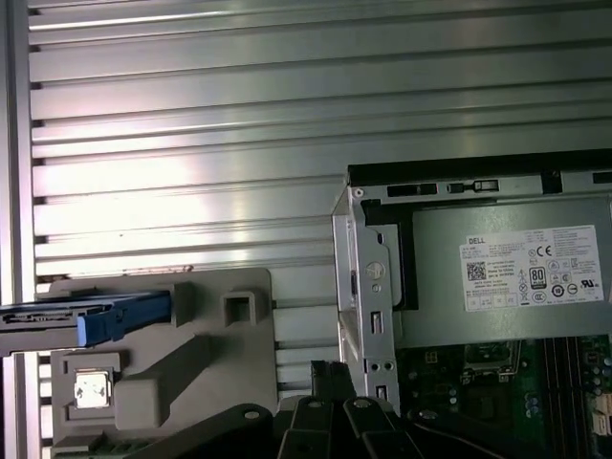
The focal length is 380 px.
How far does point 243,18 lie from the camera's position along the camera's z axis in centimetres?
38.5

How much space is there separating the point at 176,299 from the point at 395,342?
20.1cm

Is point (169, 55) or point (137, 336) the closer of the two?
point (137, 336)

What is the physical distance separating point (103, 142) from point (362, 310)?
327mm

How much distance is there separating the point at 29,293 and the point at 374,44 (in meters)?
0.427

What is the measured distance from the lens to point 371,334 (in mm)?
195

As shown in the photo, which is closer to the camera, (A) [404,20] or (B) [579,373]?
(B) [579,373]

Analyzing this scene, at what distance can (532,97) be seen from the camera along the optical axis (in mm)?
376

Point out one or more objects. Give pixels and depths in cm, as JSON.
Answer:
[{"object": "disk", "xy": [89, 318], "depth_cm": 20.9}, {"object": "grey holder", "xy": [207, 350], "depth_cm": 35.4}, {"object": "table", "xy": [191, 143], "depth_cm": 37.9}]

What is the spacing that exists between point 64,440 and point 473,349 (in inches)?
15.13

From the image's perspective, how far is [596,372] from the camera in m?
0.333

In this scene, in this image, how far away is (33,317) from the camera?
0.720 ft

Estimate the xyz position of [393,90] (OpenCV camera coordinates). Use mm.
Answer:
(88, -145, 378)

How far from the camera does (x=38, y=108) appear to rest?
15.07 inches

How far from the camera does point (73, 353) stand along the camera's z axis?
358 millimetres

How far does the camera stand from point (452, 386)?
34.0cm

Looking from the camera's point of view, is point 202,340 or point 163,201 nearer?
point 202,340

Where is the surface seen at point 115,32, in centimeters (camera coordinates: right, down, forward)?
(-19.7, -20.9, 38.7)
